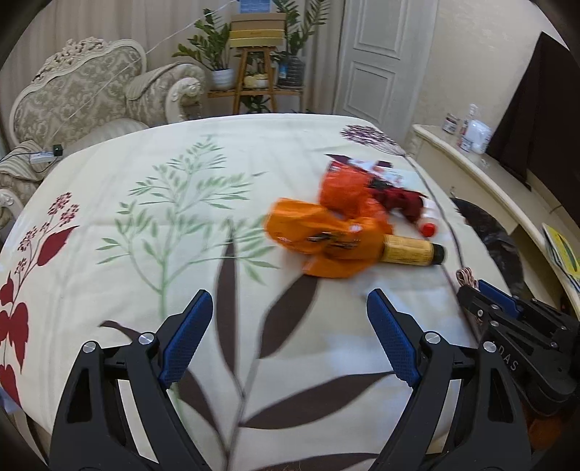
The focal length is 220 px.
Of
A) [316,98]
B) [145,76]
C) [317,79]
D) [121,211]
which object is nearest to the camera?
[121,211]

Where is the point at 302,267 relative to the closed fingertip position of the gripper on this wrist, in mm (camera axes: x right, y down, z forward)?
(9, -8, 46)

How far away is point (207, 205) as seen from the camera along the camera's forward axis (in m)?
0.22

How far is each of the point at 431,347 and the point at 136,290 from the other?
7.70 inches

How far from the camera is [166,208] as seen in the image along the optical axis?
8.28 inches

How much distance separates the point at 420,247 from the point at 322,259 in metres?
0.09

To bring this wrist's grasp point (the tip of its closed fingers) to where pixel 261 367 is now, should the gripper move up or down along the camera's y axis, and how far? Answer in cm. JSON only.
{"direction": "down", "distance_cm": 4.9}

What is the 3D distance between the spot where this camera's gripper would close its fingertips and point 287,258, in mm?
53

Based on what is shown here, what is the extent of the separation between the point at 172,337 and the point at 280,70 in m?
1.43

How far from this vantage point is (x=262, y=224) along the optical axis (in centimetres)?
20.5

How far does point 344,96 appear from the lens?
1.81 meters

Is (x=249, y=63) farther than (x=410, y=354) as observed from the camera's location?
Yes

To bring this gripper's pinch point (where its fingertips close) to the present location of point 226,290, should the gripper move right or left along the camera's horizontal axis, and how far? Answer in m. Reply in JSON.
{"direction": "left", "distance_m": 0.048}

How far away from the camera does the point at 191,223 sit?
0.20m

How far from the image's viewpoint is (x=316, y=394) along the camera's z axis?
0.11m

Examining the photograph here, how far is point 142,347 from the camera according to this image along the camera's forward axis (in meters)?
0.06

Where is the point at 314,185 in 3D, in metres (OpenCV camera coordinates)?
(0.026, -0.056, 0.251)

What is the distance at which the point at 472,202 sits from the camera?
728mm

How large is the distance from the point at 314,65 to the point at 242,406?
2.30m

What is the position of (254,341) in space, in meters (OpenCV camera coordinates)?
(-0.024, 0.071, 0.134)

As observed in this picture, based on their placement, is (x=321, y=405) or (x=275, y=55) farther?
(x=275, y=55)

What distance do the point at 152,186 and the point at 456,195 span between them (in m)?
1.09

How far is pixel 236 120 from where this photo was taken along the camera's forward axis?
1.243 feet

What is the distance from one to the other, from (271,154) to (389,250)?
0.20m

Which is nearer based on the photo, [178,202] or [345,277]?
[345,277]

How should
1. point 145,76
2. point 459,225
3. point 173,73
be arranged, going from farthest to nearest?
1. point 145,76
2. point 173,73
3. point 459,225

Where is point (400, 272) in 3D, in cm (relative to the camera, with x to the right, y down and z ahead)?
(9.6, 3.3, 17.9)
